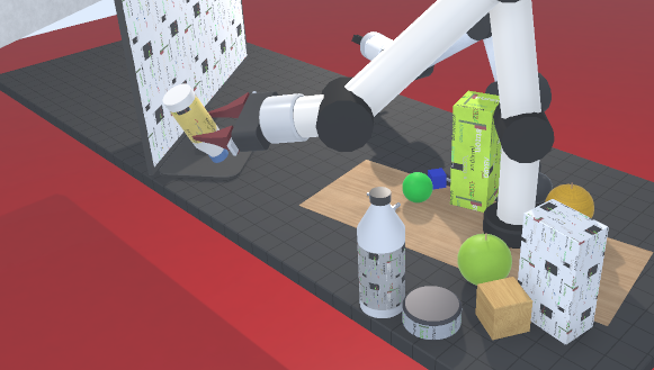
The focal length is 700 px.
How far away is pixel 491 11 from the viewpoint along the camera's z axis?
100.4 cm

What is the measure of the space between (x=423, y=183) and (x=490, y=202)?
0.414ft

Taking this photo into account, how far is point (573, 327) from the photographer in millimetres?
960

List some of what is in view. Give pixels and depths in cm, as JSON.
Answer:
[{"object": "monitor", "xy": [181, 37], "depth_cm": 130.8}, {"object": "block", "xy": [503, 307], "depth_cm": 95.9}, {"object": "box", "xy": [562, 268], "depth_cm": 92.2}]

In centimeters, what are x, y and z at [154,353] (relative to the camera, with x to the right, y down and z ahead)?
(-52.6, 51.6, 221.1)

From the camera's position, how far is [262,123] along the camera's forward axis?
1.045 metres

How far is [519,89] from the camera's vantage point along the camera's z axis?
1.040 meters

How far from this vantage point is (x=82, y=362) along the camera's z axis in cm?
219.8

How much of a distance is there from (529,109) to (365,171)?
43.8cm

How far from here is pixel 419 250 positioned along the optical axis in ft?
3.863

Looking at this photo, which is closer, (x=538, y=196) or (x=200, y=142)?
(x=200, y=142)

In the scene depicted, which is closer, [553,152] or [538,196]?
[538,196]

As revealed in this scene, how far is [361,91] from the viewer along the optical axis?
98.7cm

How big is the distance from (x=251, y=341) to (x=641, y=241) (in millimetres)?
1368

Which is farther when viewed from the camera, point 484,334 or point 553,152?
point 553,152

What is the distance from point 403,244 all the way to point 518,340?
20.8 centimetres

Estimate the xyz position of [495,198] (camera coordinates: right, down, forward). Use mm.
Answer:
(314, 25, 1300)

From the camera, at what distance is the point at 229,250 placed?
266.0cm
